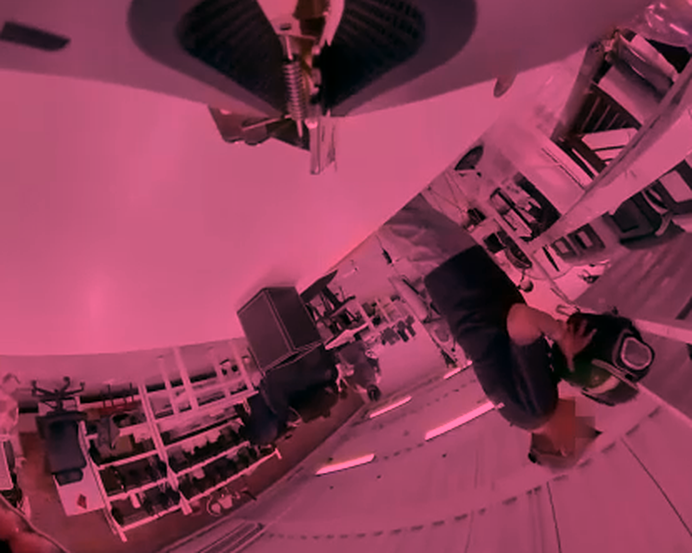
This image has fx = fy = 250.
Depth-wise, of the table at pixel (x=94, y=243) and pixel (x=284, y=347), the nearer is the table at pixel (x=94, y=243).
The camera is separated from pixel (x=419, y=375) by 5.4 meters.
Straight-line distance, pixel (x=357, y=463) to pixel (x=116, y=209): 4.5 meters.
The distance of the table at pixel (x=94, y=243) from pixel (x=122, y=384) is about 3.9 meters.
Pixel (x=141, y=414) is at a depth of 2.9 meters.
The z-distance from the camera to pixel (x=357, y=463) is 3.6 meters.
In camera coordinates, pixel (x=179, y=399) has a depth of 2.2 meters.
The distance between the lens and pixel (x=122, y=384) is 2.5 meters.
